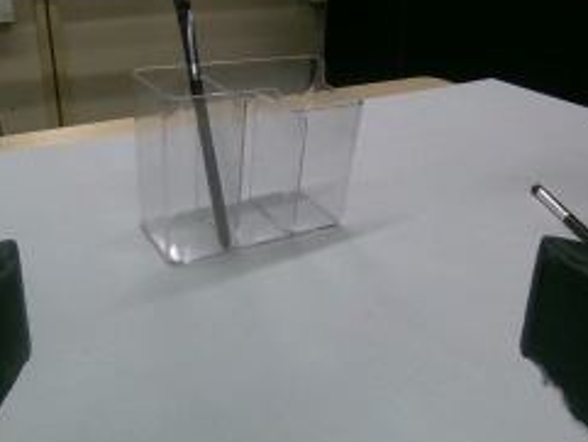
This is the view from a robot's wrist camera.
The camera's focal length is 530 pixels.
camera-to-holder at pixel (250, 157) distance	11.5 inches
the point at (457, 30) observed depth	56.7 inches
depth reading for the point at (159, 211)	11.6 inches
